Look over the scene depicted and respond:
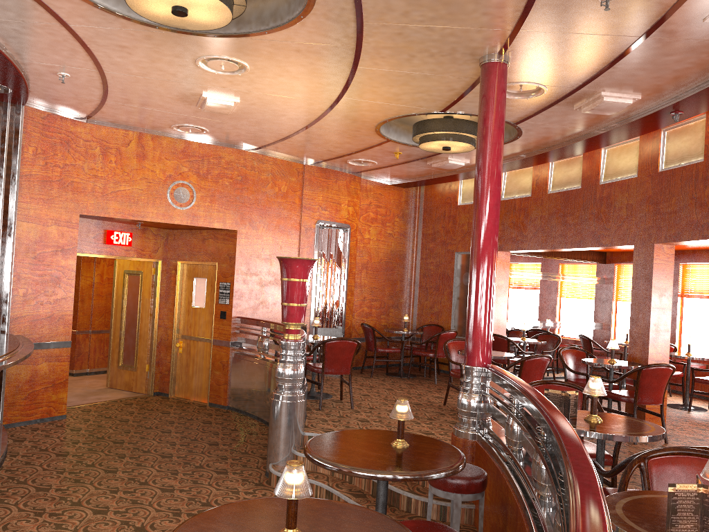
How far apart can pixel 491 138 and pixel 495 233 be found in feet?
2.34

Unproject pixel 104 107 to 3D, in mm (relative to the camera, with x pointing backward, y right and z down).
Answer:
(-6839, -2781, -1857)

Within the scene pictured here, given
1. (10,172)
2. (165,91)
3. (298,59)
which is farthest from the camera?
(10,172)

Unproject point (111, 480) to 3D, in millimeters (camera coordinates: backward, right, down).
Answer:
(-5287, -2096, 1772)

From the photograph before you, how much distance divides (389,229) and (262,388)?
13.2 ft

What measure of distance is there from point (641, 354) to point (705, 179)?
1998 millimetres

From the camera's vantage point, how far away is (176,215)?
26.2 feet

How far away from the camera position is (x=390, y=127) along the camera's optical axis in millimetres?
7410

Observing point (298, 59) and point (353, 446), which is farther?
point (298, 59)

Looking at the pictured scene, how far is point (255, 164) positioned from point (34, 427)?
4.27m

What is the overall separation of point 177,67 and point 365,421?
3850 millimetres

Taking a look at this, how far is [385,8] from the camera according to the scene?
3.98m

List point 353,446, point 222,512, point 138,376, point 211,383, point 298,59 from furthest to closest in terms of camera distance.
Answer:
point 138,376
point 211,383
point 298,59
point 353,446
point 222,512

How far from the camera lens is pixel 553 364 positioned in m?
9.61

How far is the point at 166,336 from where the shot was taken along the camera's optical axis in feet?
29.7

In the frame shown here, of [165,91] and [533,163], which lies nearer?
[165,91]

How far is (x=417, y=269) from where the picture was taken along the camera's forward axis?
36.3 feet

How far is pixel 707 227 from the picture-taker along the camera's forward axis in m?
5.99

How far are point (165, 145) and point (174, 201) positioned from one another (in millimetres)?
723

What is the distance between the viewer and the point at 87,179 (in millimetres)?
7419

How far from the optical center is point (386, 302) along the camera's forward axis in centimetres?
1062

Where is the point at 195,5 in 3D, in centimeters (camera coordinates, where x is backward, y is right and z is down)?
(-371, -96, -163)
